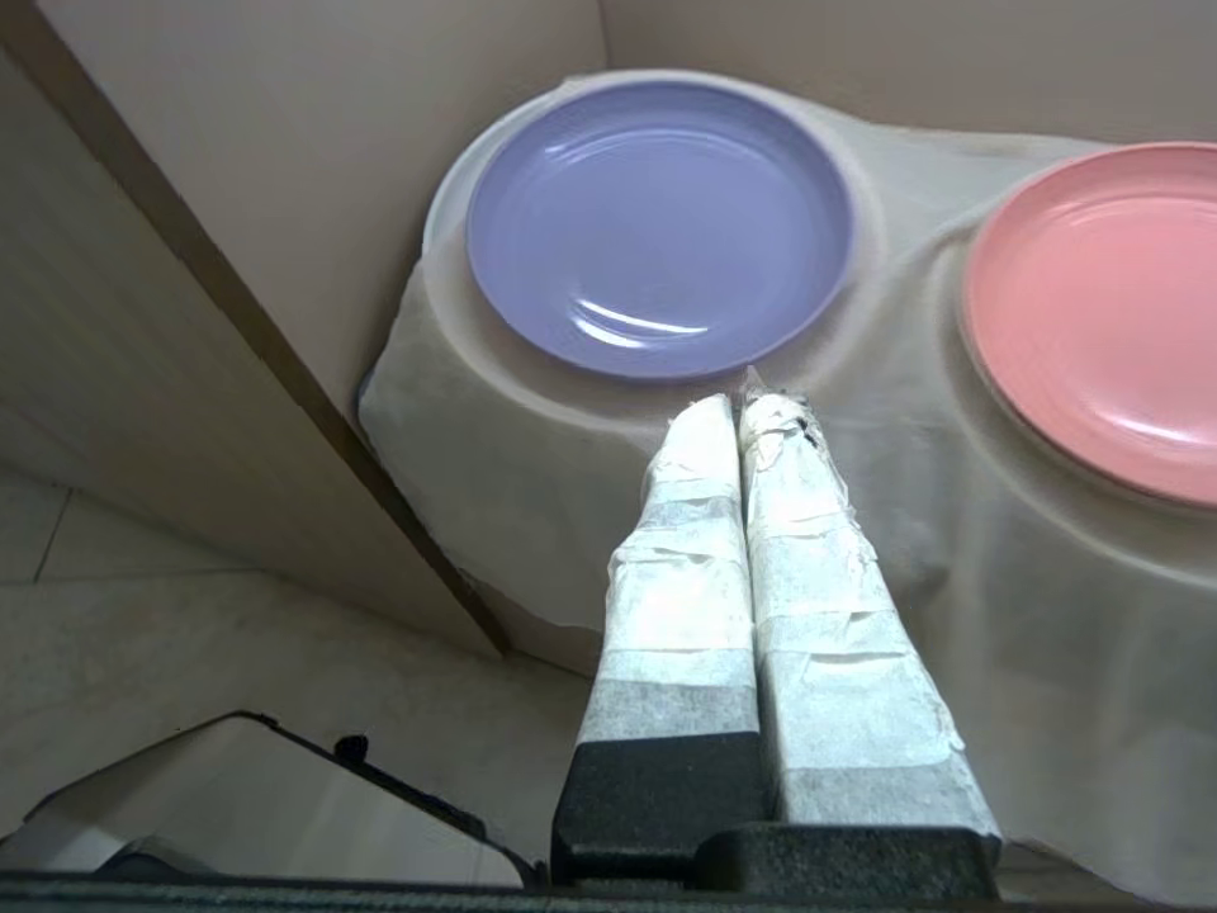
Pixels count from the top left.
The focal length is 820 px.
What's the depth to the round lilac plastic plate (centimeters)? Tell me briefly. Close to 44.0 cm.
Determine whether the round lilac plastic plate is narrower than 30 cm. yes
